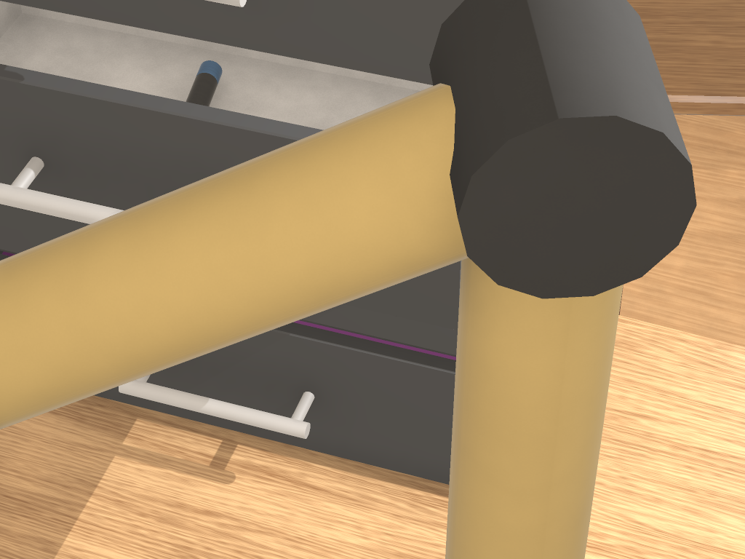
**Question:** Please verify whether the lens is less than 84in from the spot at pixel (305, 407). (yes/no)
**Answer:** yes

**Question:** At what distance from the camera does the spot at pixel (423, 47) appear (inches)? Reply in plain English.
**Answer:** 34.5in.

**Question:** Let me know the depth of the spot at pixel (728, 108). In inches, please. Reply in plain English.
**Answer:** Depth: 86.0in.

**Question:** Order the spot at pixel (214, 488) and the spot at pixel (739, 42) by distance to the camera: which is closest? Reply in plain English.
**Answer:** The spot at pixel (214, 488).

